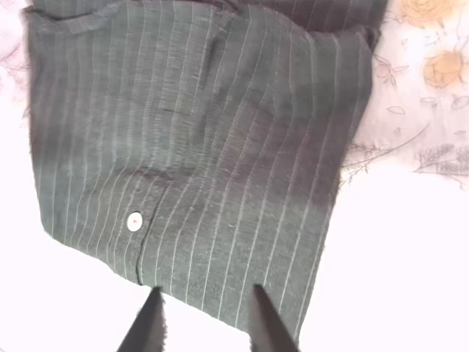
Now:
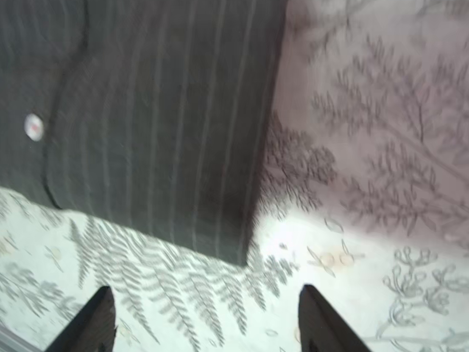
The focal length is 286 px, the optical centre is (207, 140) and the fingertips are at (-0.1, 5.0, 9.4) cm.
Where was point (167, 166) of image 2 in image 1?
[240, 271]
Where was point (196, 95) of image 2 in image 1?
[268, 225]
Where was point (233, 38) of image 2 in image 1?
[300, 191]
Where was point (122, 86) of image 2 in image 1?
[212, 208]
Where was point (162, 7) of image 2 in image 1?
[251, 161]
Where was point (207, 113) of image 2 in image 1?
[276, 238]
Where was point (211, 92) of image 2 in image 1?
[280, 225]
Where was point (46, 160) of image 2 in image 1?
[142, 249]
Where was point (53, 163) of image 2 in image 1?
[147, 252]
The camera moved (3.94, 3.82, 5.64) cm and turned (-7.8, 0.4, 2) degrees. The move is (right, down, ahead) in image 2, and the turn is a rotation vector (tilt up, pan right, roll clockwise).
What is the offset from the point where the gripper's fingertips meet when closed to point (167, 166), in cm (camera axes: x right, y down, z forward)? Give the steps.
Same point in image 1: (240, 271)
Lens distortion: small
Corrected for the turn = (240, 271) rotated by (7.8, -0.4, -2) degrees = (240, 225)
Disparity in x = 240 - 167 = 73 px
Pixels from centre = 240 - 207 = 33 px
Depth = (focal length * move right - pixels from centre * move ahead) / disparity = (286 * 3.94 - 33 * 5.64) / 73 = (1126.84 - 186.12) / 73 = 940.72 / 73 = 12.9 cm
Right of the camera = (x - centre x) * depth / focal length = (167 - 207) * 12.9 / 286 = -1.8 cm
Down from the camera = (y - centre y) * depth / focal length = (166 - 140) * 12.9 / 286 = 1.2 cm
From the fingertips = (right, down, depth) - fingertips = (-1.8, 1.2, 12.9) - (-0.1, 5.0, 9.4) = (-1.7, -3.8, 3.5) cm
Would closing now pinch that exact spot? no
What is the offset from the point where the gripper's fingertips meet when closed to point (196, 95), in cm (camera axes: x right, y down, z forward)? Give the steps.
Same point in image 1: (268, 225)
Lens distortion: small, but non-square pixels can throw off triangulation
Depth ~ 12.4 cm
Right of the camera ~ -0.5 cm
Down from the camera ~ -1.8 cm
From the fingertips = (right, down, depth) - fingertips = (-0.5, -1.8, 12.4) - (-0.1, 5.0, 9.4) = (-0.4, -6.8, 3.0) cm
Would closing now pinch that exact spot? no
